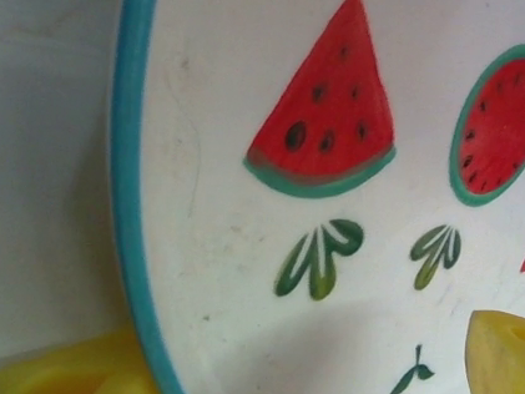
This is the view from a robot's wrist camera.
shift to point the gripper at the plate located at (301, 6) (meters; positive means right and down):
-0.005, -0.060
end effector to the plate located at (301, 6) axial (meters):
0.007
